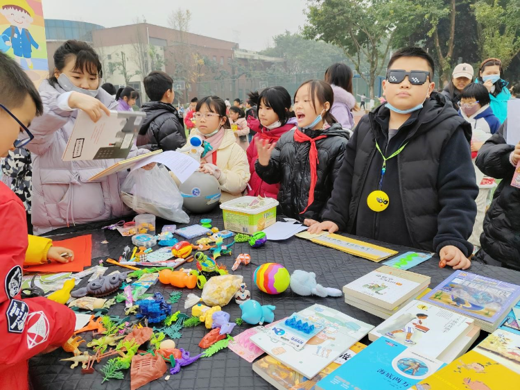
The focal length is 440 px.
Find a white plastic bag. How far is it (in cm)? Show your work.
Location: (154, 194)
Edges: (126, 177), (188, 216)
Size in pixels = sqrt((188 - 126)^2 + (216 - 177)^2) = 73 px
Real size: about 29.2 cm
Distance = focal length * real size / size in pixels = 440 * 29.2 / 73 = 176.0 cm
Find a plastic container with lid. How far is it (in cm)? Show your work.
Location: (249, 214)
Edges: (224, 217), (275, 210)
Size in pixels = sqrt((275 - 224)^2 + (217 - 210)^2) = 51 px
Real size: about 19.2 cm
Distance = focal length * real size / size in pixels = 440 * 19.2 / 51 = 165.6 cm
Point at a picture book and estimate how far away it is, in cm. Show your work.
Location: (317, 345)
Edges: (263, 350), (371, 325)
Size in pixels = sqrt((371 - 263)^2 + (350 - 325)^2) = 111 px
Real size: about 24.3 cm
Distance = focal length * real size / size in pixels = 440 * 24.3 / 111 = 96.3 cm
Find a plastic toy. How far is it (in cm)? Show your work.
Location: (101, 286)
Edges: (72, 296), (128, 273)
Size in pixels = sqrt((128 - 72)^2 + (296 - 273)^2) = 61 px
Real size: about 16.7 cm
Distance = focal length * real size / size in pixels = 440 * 16.7 / 61 = 120.5 cm
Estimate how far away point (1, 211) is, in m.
0.900
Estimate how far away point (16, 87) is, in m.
1.000
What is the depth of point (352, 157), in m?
1.701
